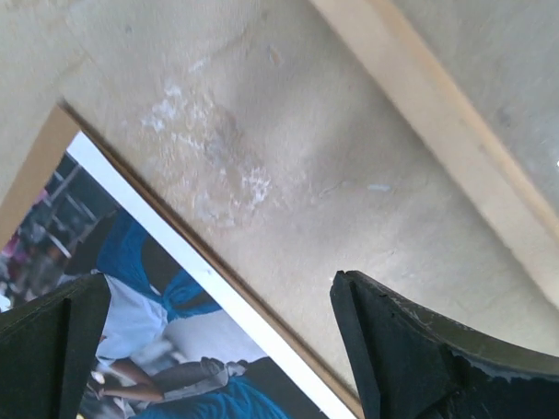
From the lens, the spot at (447, 77) is about 0.159 metres away.
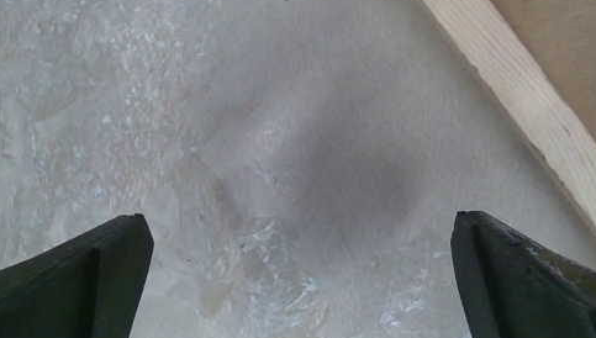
From the lens, the spot at (546, 148) is about 0.154 metres away.
